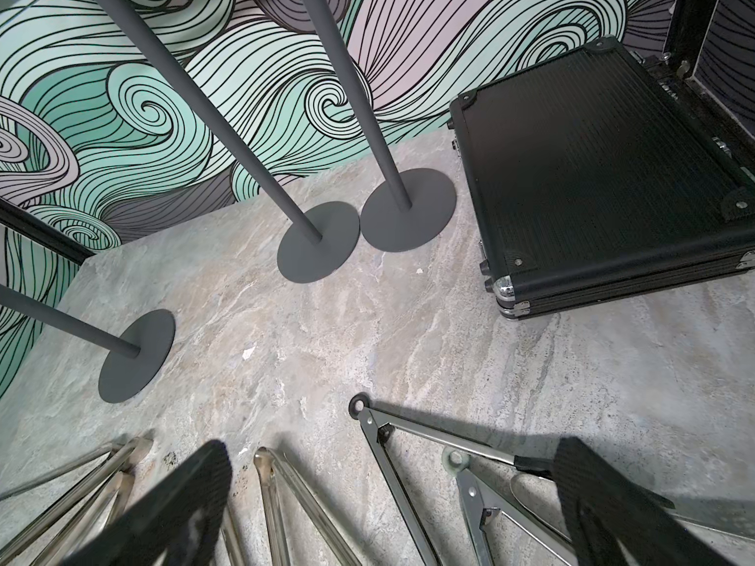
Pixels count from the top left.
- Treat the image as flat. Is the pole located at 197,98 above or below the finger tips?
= above
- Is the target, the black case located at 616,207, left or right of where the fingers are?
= right
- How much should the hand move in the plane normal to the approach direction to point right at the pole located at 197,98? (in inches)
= left: 7.0 and up: 3.2
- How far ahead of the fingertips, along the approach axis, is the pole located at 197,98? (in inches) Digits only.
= 11.0
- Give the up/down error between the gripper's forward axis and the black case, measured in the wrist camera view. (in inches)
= up: 0.1
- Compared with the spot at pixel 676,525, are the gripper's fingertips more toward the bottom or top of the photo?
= top
